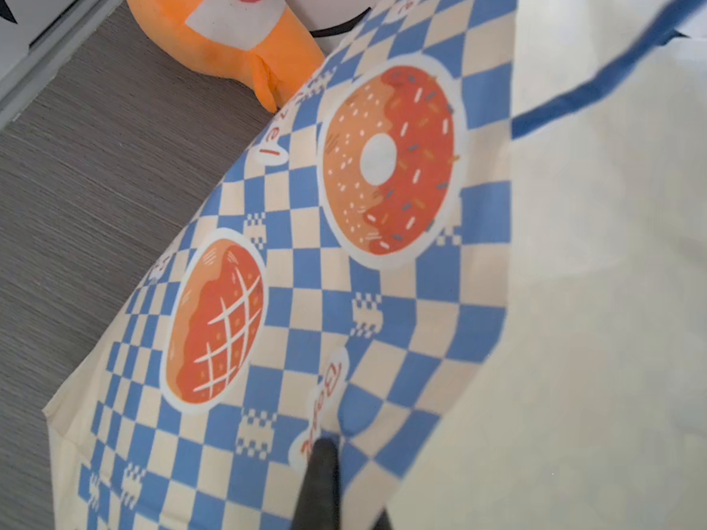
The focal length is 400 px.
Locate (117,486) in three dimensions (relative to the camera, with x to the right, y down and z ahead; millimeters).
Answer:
(-91, 79, 156)

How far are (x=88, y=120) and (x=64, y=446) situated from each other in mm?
246

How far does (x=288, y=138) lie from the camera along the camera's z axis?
0.446ft

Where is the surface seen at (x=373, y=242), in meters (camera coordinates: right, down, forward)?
(0.005, -0.006, 0.104)

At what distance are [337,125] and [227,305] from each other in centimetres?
7.2

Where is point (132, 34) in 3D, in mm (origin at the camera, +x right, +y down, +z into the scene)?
(-206, -201, 349)

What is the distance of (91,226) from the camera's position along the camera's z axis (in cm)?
30.4

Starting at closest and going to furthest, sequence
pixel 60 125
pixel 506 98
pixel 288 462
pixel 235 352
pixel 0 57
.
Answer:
1. pixel 506 98
2. pixel 288 462
3. pixel 235 352
4. pixel 60 125
5. pixel 0 57

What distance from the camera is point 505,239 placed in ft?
0.261

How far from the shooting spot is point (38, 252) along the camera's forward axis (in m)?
0.289

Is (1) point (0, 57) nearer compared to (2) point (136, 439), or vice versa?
(2) point (136, 439)

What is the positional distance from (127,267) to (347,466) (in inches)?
11.26

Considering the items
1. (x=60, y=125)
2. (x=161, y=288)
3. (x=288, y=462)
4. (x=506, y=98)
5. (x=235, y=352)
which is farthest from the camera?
(x=60, y=125)

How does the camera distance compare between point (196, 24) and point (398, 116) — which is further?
point (196, 24)

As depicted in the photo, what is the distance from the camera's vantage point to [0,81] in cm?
35.4

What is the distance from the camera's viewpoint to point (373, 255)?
10.3cm

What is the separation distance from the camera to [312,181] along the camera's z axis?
0.125m

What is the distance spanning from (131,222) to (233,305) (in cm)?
22.5

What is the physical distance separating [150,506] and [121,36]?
1.222ft

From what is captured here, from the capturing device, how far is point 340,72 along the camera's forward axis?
0.125m

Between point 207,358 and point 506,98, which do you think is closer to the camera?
point 506,98

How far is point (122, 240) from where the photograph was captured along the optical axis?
1.015 feet

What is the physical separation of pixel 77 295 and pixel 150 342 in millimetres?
173
